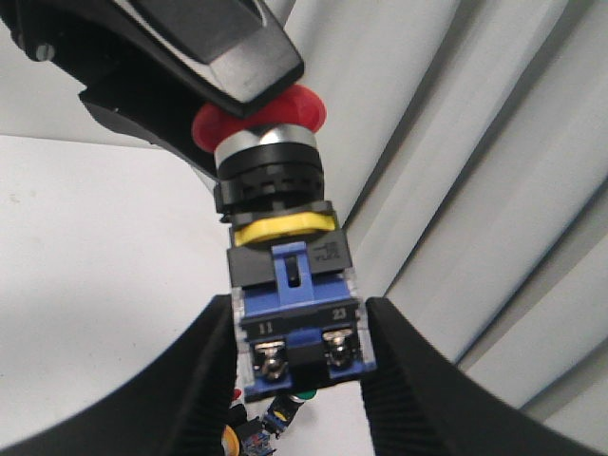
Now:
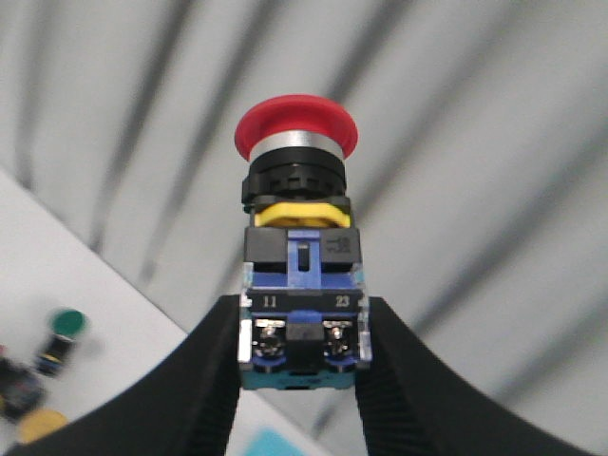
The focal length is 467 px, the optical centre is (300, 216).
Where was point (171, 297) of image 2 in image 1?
hidden
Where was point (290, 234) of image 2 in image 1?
moved
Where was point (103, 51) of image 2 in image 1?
[361, 134]
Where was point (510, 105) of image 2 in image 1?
out of view
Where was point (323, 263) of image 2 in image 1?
moved
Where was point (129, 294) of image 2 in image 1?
hidden
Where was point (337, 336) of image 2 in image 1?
moved
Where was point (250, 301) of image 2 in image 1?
moved
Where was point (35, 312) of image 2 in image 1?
hidden
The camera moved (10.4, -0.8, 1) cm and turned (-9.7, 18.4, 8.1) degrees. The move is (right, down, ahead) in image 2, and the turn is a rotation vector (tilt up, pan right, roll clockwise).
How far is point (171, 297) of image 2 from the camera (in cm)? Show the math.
Same point in image 1: hidden, so can't triangulate
Depth ≈ 65.2 cm
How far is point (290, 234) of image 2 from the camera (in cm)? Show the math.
Same point in image 1: it moved, so can't triangulate
Depth ≈ 11.1 cm
